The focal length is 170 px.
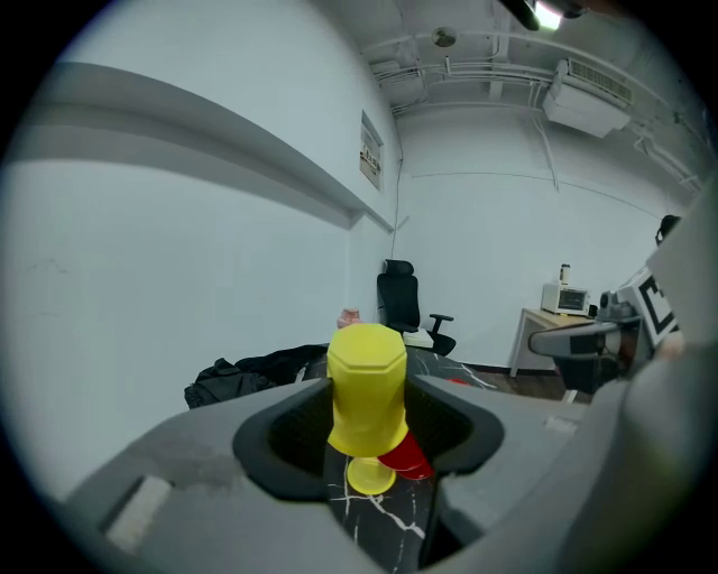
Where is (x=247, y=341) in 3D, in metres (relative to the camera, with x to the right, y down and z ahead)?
(-0.458, 0.195, 0.570)

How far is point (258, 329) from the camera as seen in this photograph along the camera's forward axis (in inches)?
24.33

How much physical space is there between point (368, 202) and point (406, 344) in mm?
1100

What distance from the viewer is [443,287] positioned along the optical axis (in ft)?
5.39

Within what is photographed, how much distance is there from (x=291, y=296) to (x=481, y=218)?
5.960 feet

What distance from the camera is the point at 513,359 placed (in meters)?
1.39

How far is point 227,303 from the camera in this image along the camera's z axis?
492 mm

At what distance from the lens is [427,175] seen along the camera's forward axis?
156.4cm

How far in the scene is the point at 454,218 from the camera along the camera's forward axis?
4.977 feet

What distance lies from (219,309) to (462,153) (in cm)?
239.0

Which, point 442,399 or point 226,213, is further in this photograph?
point 226,213

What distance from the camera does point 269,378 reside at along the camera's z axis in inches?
13.97

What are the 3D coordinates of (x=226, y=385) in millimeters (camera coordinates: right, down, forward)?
(-280, 190, 259)

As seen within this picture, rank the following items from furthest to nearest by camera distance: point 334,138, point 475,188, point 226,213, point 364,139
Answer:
point 475,188
point 364,139
point 334,138
point 226,213

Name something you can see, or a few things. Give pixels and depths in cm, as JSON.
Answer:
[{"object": "yellow cup", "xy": [367, 387], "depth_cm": 9.6}]

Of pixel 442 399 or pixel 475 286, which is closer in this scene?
pixel 442 399

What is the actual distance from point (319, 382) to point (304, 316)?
2.706 ft

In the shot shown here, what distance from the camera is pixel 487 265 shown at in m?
1.44
